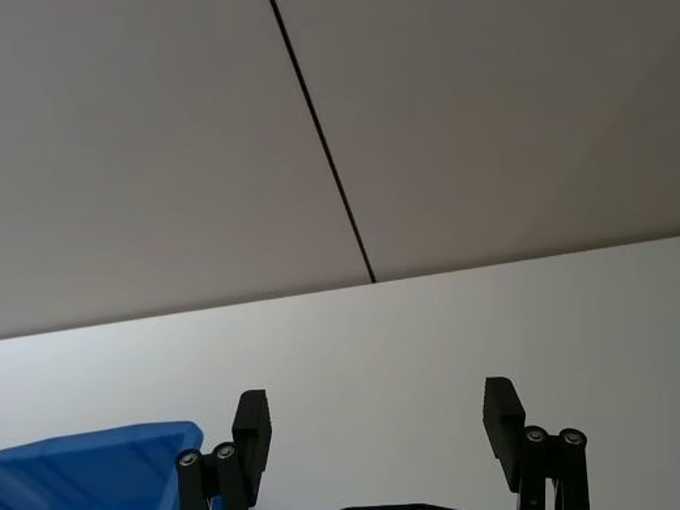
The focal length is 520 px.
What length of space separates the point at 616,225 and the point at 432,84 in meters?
0.202

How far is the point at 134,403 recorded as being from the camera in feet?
1.608

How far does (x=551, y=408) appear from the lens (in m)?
0.349

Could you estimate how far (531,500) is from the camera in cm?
13.2

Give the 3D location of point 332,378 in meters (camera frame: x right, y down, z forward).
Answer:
(-0.006, 0.105, 0.435)

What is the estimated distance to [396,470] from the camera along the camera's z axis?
350 millimetres

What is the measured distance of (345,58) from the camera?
39.2cm

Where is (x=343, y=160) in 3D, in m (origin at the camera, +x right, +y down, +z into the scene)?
(0.003, -0.081, 0.444)

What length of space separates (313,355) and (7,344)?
16.63 inches

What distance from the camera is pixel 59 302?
623mm

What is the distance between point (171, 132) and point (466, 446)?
0.351m

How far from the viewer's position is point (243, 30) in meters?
0.394

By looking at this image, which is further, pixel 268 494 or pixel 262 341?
pixel 262 341

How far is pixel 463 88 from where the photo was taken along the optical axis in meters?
0.388

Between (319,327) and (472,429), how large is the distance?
0.183m

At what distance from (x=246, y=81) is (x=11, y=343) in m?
0.467

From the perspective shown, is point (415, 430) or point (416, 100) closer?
point (415, 430)

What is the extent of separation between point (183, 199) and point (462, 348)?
0.962ft

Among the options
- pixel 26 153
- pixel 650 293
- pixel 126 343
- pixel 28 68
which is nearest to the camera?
pixel 650 293

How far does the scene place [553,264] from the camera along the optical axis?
17.86 inches

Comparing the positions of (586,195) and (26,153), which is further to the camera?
(26,153)

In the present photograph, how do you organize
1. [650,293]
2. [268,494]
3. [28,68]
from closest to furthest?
[268,494], [650,293], [28,68]

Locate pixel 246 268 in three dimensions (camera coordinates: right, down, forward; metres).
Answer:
(-0.097, 0.014, 0.541)
